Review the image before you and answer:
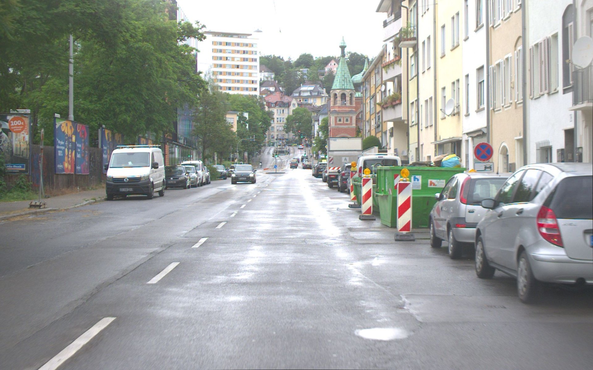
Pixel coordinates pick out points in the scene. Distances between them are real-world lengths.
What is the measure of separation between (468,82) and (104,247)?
32516 mm

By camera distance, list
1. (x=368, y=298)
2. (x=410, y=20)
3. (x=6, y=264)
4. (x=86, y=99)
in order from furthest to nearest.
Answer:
(x=410, y=20) → (x=86, y=99) → (x=6, y=264) → (x=368, y=298)

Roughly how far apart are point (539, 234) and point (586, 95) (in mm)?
16616

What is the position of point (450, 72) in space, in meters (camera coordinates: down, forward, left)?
(-5.43, 53.28, -7.85)

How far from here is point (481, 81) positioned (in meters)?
44.7

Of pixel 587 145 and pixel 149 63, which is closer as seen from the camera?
pixel 587 145

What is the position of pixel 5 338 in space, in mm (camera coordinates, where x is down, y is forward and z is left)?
(1383, 9345, 2556)

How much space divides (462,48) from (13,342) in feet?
139

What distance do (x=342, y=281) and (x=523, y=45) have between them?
24.0m

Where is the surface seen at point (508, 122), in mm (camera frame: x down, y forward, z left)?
(-2169, 39057, -7910)

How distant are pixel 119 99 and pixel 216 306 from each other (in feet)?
173

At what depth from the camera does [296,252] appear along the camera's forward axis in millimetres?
18000

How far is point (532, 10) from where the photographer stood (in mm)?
34832

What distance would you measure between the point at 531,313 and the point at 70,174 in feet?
133

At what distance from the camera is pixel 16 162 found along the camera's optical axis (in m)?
44.1

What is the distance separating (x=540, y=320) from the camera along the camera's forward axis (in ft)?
35.0

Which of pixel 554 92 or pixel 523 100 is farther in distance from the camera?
pixel 523 100

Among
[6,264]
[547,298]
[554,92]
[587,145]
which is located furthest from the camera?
[554,92]

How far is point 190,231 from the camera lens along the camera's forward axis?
73.7 feet

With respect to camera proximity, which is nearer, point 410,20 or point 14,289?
point 14,289

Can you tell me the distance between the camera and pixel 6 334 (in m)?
9.58

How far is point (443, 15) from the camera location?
5469cm

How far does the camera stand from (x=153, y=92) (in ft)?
210
